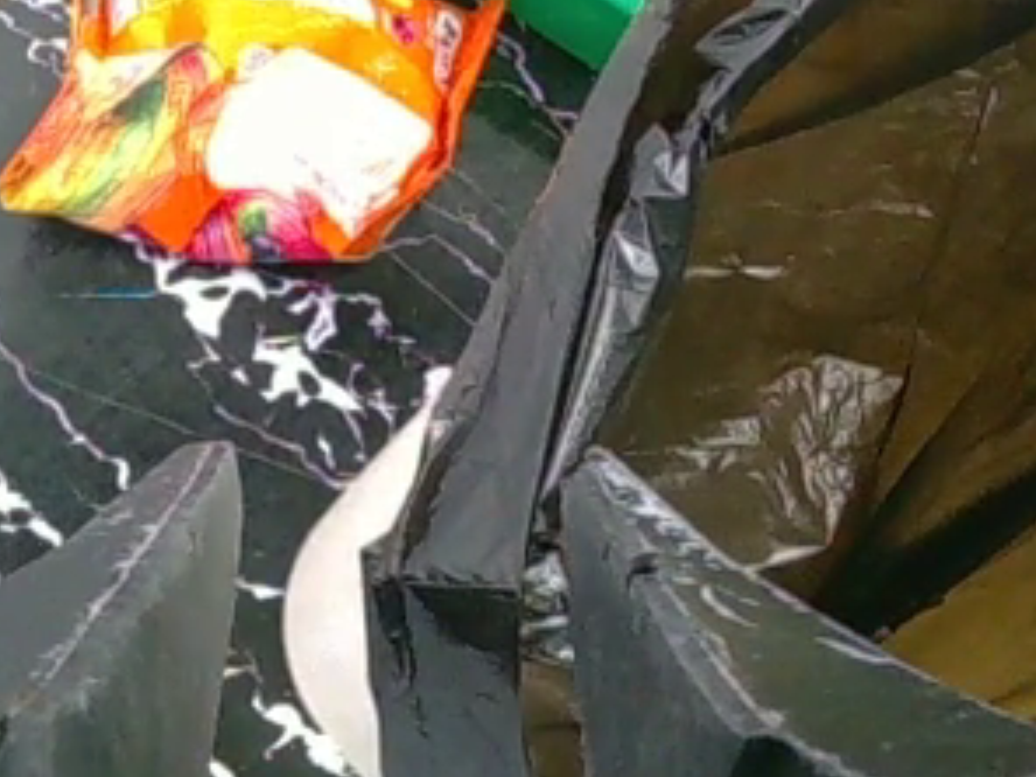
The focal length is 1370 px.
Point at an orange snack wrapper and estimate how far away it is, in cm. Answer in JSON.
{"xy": [260, 103], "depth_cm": 42.9}
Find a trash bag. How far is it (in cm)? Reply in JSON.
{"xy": [1023, 243], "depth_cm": 31.7}
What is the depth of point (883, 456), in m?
0.373
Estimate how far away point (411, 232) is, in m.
0.475
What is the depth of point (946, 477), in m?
0.343
